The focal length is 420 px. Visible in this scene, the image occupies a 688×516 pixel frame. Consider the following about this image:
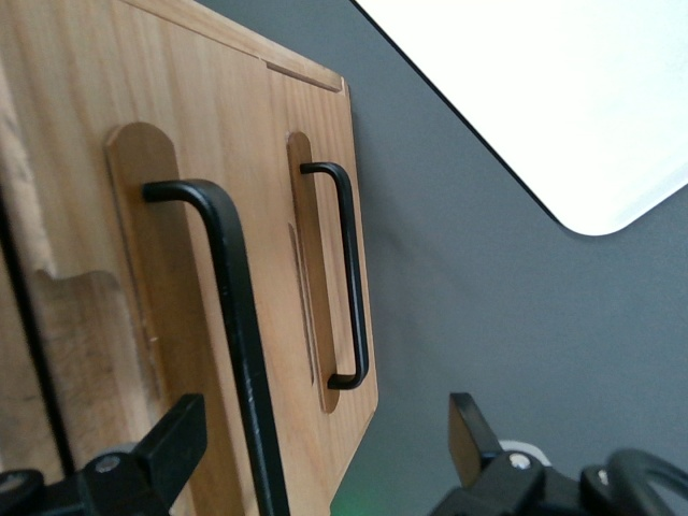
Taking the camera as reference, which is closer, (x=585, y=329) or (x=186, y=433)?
(x=186, y=433)

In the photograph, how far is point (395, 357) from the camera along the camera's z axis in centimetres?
44.4

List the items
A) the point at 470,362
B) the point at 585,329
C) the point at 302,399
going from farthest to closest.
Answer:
the point at 470,362
the point at 585,329
the point at 302,399

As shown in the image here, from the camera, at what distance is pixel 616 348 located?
0.365 metres

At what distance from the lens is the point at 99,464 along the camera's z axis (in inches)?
3.81

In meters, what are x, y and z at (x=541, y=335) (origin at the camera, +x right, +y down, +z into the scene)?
(0.180, 0.073, 0.386)

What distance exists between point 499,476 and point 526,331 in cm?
32.8

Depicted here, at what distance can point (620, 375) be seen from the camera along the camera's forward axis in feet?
1.211

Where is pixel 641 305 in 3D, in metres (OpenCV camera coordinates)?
(0.250, 0.041, 0.351)

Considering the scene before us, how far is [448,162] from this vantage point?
0.378 metres

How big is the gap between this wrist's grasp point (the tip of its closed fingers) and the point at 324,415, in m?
0.169

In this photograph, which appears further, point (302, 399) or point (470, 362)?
point (470, 362)

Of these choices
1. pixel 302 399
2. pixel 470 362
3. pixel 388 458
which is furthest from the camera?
pixel 388 458

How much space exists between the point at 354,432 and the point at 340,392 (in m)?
0.061

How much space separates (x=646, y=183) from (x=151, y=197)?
0.359 meters

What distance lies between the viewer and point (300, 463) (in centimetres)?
27.0

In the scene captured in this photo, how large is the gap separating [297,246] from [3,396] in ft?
0.596

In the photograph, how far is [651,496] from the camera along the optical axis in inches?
3.29

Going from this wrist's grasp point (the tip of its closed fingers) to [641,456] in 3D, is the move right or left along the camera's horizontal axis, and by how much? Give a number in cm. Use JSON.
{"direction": "right", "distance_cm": 7.6}

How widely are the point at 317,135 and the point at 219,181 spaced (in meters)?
0.136

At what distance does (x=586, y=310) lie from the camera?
366mm

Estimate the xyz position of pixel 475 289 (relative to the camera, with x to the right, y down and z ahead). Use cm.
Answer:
(12.1, 3.0, 39.7)

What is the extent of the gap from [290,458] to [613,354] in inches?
11.67

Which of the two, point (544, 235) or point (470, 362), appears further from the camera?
point (470, 362)

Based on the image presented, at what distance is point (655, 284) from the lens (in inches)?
13.51

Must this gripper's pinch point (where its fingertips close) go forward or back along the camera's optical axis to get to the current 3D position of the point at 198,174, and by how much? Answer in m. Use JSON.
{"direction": "forward", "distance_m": 0.032}

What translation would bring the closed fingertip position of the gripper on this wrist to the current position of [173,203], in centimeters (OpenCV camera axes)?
(-6.0, -7.5, 1.0)
